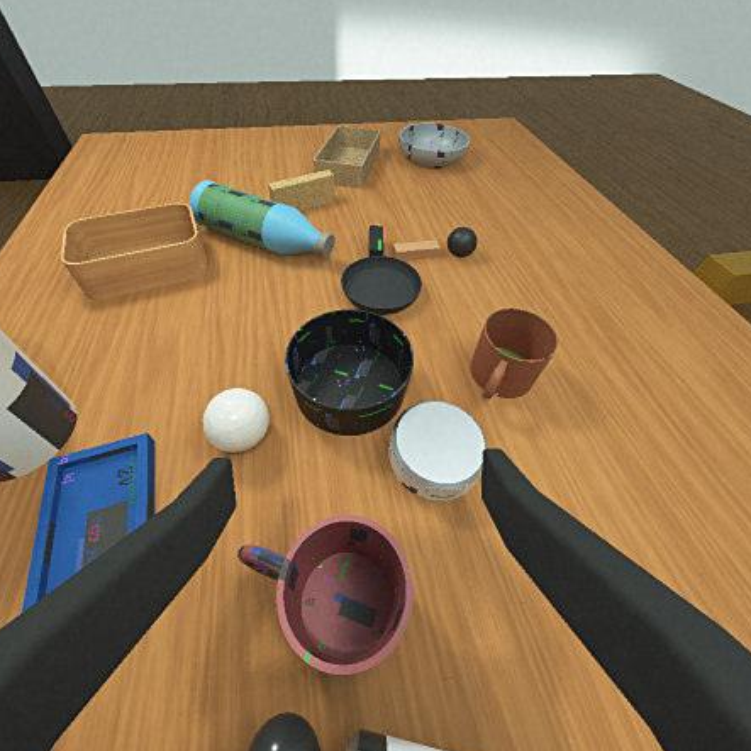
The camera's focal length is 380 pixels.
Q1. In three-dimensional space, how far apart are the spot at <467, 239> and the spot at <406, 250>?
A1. 8.5 cm

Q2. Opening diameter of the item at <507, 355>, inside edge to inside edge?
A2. 6.9 cm

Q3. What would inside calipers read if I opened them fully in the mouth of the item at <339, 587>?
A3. 7.3 cm

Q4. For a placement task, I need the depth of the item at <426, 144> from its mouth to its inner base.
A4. 4.1 cm

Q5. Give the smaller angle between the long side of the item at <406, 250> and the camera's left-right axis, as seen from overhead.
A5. 12 deg

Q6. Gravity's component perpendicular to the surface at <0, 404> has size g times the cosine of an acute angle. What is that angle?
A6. 90 deg

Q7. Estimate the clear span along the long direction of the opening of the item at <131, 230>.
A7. 14.8 cm

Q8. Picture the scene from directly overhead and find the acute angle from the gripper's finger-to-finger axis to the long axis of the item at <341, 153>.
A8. 76 deg

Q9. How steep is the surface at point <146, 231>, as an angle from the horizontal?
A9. 90 deg

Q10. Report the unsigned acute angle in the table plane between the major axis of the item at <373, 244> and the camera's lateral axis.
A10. 90 deg

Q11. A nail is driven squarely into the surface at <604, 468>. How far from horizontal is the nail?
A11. 90 deg

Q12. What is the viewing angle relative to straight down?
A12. 36 deg

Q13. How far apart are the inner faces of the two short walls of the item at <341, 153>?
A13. 15.6 cm

